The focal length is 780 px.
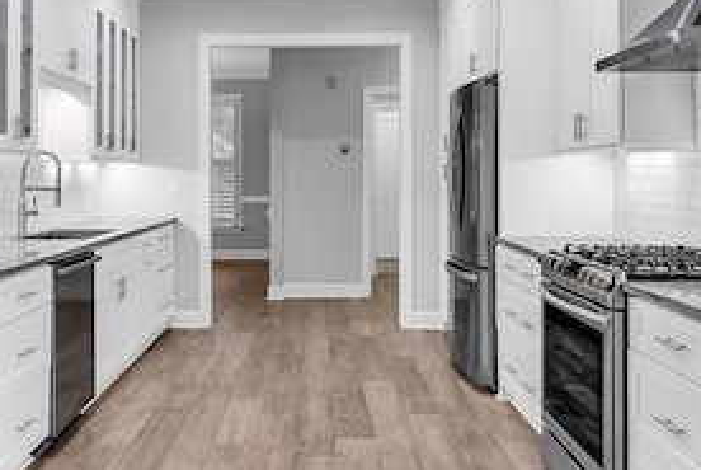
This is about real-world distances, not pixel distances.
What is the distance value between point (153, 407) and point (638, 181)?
2700 mm

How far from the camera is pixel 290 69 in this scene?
7.89 m

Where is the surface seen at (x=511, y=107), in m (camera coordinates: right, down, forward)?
(0.86, -0.70, 4.24)

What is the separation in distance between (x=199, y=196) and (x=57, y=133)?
1763 millimetres

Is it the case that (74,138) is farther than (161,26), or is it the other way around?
(161,26)

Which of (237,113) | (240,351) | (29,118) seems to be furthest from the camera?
(237,113)

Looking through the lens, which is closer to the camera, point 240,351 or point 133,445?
point 133,445

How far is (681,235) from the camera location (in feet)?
11.5

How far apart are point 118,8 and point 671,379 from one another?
4.49 meters

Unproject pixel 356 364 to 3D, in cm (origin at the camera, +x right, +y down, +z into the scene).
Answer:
(2, 82, 513)

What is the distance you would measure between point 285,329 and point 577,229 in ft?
8.97

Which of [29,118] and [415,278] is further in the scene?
[415,278]

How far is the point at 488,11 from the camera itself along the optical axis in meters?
4.44

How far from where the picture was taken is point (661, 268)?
103 inches

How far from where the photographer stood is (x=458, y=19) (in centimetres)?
530

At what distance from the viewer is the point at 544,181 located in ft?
14.1

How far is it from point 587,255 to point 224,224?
26.3 feet

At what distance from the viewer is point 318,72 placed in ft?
26.0

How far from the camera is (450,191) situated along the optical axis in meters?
5.22

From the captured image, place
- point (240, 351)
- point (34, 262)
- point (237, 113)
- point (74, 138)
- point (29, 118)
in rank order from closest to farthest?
point (34, 262) → point (29, 118) → point (74, 138) → point (240, 351) → point (237, 113)

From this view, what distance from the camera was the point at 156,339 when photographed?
18.4 ft

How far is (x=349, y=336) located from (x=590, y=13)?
10.3 ft

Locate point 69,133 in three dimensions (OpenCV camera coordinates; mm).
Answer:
(-1703, -616, 4543)
